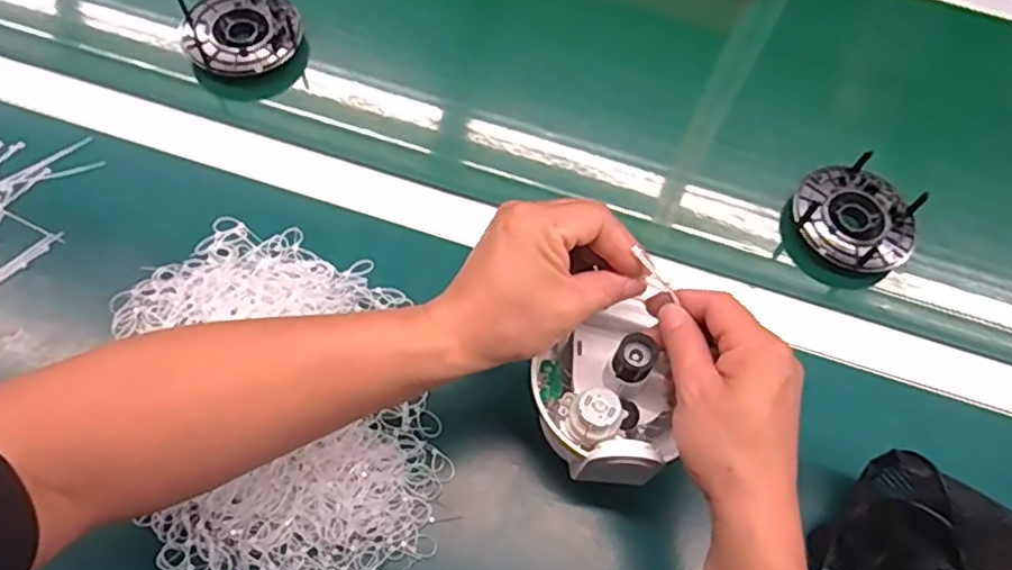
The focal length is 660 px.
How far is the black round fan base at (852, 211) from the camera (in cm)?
56.4
